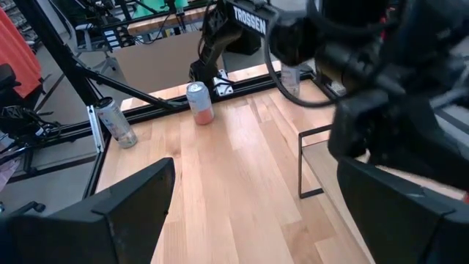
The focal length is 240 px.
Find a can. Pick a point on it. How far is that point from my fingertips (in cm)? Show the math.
Where the fingertips would meet: pixel (257, 172), depth ≈ 10.9 cm
Can: pixel (110, 113), depth ≈ 64.1 cm
Forward = object depth - fingertip depth = 64.1 - 10.9 = 53.2 cm
Right of the fingertips ≈ -34.7 cm
Down from the fingertips ≈ -7.0 cm
Total distance = √(forward² + right² + down²) = √(53.2² + (-34.7)² + (-7.0)²) = 63.9 cm
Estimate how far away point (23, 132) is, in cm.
77.1
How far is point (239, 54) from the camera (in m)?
3.127
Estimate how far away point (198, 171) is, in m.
0.608
